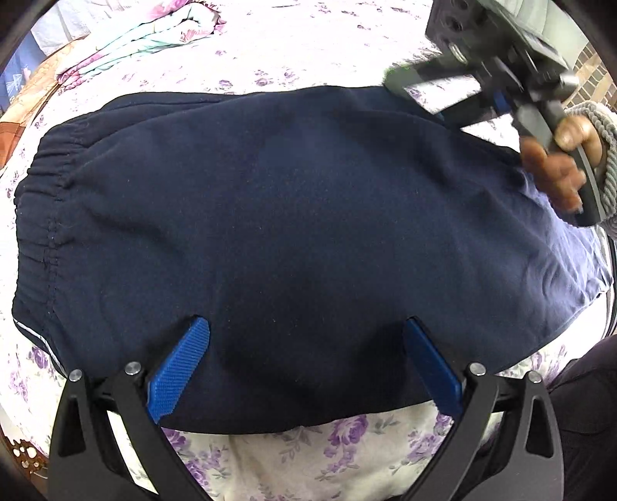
The spot at pixel column 229, row 332 lies at roughly 103 mm from the camera.
The spot at pixel column 398, row 144 lies at roughly 136 mm from the camera.
The pants at column 292, row 215 lies at roughly 117 mm from the camera.
The spot at pixel column 431, row 352 lies at roughly 77 mm from the camera.
